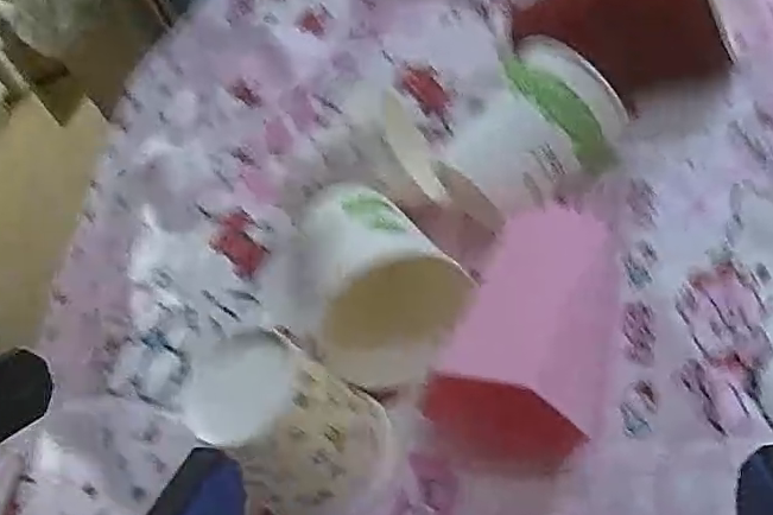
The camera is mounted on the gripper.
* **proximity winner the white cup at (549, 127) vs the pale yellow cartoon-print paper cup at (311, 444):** pale yellow cartoon-print paper cup
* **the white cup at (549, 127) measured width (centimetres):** 6
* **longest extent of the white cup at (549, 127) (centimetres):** 9
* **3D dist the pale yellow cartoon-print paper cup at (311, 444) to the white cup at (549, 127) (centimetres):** 18
